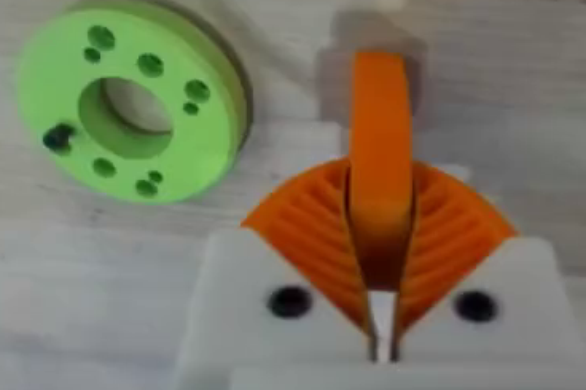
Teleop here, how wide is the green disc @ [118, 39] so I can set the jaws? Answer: Just about 8.6 centimetres.
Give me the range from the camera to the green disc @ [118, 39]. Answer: It's roughly 21.4 centimetres from the lens.
